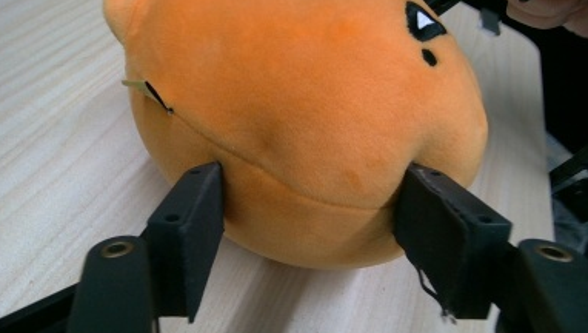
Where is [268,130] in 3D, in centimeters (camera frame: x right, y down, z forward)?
(-0.8, -1.1, 10.1)

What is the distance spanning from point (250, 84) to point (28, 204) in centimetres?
11.0

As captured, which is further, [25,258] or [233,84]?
[25,258]

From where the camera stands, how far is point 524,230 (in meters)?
0.21

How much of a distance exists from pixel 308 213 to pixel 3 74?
17.7 cm

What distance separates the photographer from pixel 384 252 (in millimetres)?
104

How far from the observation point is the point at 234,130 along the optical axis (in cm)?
8.9

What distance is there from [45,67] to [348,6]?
0.547 ft

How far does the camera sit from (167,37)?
4.16 inches

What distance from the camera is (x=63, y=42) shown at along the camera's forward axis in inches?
7.36

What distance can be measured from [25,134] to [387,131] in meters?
0.16

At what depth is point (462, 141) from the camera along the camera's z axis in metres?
0.10

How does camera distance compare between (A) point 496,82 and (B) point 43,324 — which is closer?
(B) point 43,324

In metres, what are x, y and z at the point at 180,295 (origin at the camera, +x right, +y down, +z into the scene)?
(-0.024, 0.027, 0.069)

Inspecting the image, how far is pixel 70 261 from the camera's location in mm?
126

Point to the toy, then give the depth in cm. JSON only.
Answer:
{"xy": [302, 102], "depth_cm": 9.7}

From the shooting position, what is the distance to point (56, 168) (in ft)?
0.47

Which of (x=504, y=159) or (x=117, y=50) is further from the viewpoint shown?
(x=504, y=159)
